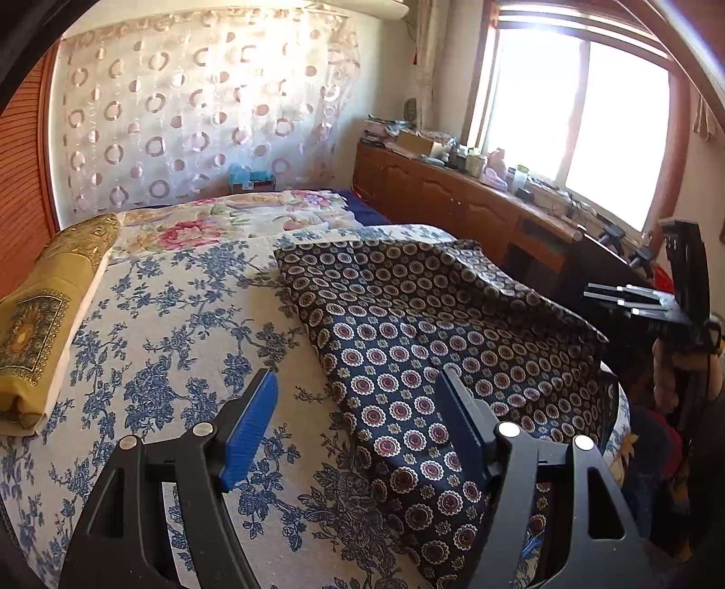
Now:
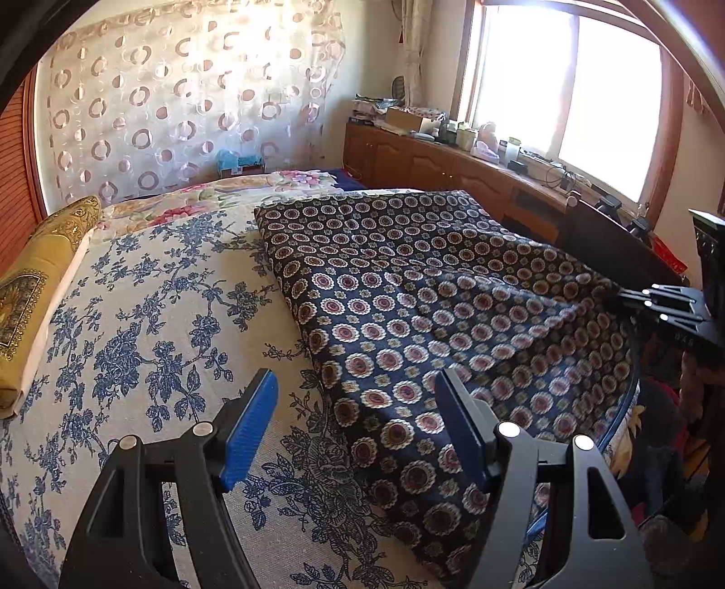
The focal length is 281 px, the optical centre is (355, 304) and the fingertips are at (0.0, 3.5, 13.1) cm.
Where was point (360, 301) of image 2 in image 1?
[378, 351]
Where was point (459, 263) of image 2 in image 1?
[469, 318]
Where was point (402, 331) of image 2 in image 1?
[414, 382]
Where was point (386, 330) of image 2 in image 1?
[399, 382]
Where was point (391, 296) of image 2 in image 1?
[406, 347]
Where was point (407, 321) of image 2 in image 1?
[419, 372]
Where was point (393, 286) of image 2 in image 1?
[408, 338]
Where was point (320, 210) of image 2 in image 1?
[337, 258]
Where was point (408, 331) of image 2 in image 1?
[419, 382]
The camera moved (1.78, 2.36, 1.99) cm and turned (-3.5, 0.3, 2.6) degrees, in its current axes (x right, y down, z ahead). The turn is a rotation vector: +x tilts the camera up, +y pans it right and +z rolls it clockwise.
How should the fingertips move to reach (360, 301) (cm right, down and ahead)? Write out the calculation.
Same point in image 1: (378, 351)
Lens distortion: small
Without the rotation = (378, 351) rotated by (3.5, -0.3, -2.6) degrees = (378, 332)
Disparity in y = 332 - 301 = 31 px
Pixels from centre = 332 - 304 = 28 px
Depth = (focal length * move down - pixels from centre * move ahead) / disparity = (281 * 2.36 - 28 * 1.99) / 31 = (663.16 - 55.72) / 31 = 607.44 / 31 = 19.6 cm
Right of the camera = (x - centre x) * depth / focal length = (360 - 355) * 19.6 / 281 = 0.3 cm
Down from the camera = (y - centre y) * depth / focal length = (301 - 304) * 19.6 / 281 = -0.2 cm
From the fingertips = (right, down, depth) - fingertips = (0.3, -0.2, 19.6) - (0.0, 3.5, 13.1) = (0.3, -3.7, 6.5) cm
Would the fingertips close on that exact spot? no
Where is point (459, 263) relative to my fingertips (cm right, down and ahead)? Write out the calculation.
Same point in image 1: (469, 318)
Lens distortion: too large to triangulate
Depth by eye ~ 25.7 cm
Right of the camera ~ 10.1 cm
Down from the camera ~ -4.0 cm
From the fingertips = (right, down, depth) - fingertips = (10.1, -4.0, 25.7) - (0.0, 3.5, 13.1) = (10.1, -7.5, 12.6) cm
Would the fingertips close on that exact spot? no
